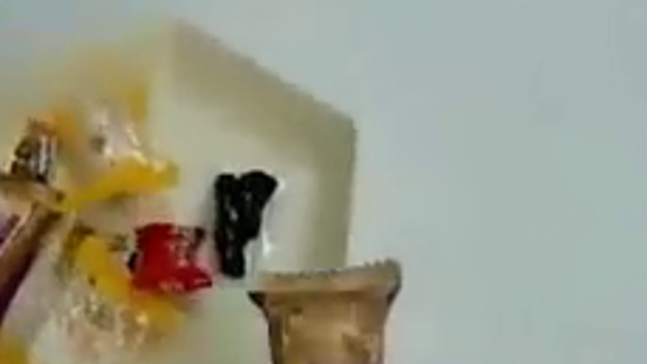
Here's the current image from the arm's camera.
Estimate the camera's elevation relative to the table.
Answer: It's 233 millimetres up.
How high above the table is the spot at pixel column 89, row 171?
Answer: It's 28 millimetres up.
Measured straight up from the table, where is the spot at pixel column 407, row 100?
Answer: Its height is 0 millimetres.
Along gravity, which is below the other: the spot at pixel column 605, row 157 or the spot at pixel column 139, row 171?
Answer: The spot at pixel column 605, row 157 is lower.
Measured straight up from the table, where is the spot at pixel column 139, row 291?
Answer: It's 17 millimetres up.
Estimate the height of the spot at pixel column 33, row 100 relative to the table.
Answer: Its height is 17 millimetres.
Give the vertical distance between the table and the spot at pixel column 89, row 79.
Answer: It's 18 millimetres up.
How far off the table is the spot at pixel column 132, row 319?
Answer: Its height is 15 millimetres.
